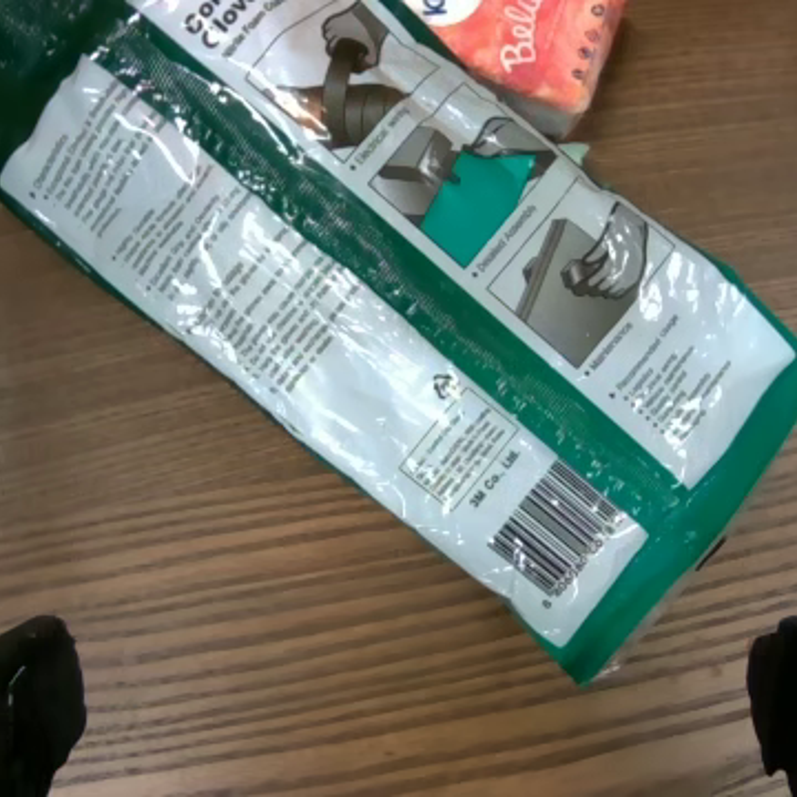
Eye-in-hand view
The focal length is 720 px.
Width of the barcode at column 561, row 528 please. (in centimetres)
3.5 centimetres.
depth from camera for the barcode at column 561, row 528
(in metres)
0.231 metres.
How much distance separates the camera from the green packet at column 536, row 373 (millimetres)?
224 millimetres.
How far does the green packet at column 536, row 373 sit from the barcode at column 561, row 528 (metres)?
0.051 metres.
